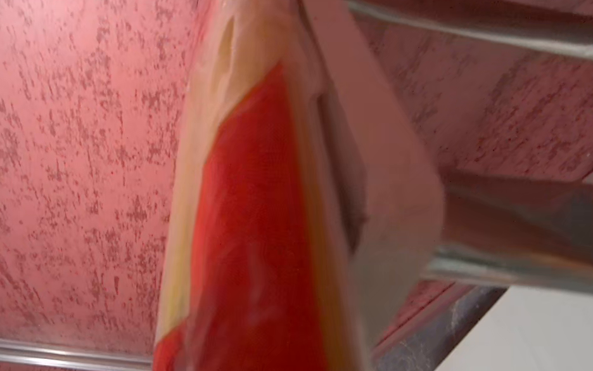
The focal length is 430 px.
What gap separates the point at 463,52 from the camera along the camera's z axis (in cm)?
35.3

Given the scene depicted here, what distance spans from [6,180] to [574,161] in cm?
57.9

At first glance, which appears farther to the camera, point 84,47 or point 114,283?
point 114,283

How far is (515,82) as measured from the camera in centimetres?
38.1

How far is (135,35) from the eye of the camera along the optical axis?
306 millimetres

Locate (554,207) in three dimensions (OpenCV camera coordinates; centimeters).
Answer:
(5.9, 0.4, 11.3)

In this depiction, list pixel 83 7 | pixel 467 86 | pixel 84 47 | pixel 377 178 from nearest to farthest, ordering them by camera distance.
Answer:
pixel 377 178
pixel 83 7
pixel 84 47
pixel 467 86

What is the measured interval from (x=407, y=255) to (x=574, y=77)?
0.370 meters

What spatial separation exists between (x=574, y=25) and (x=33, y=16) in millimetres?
343

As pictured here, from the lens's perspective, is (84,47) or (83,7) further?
(84,47)

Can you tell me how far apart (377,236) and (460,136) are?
1.221 ft

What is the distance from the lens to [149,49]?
31.8cm

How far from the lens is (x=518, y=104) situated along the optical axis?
1.316 feet

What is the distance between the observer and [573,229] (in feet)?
0.362

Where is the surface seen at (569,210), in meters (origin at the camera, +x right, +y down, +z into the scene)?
(0.062, 0.005, 0.114)

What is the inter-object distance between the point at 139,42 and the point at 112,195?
7.94 inches

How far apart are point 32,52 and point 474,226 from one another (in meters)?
0.339

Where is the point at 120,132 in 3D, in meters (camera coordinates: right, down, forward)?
(-0.168, -0.047, 0.380)

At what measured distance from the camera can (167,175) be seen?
0.435 m

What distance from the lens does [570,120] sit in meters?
0.422

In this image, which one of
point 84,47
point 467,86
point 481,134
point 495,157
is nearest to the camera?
point 84,47

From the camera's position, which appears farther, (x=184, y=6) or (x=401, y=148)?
(x=184, y=6)

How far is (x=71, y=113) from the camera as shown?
35.8cm
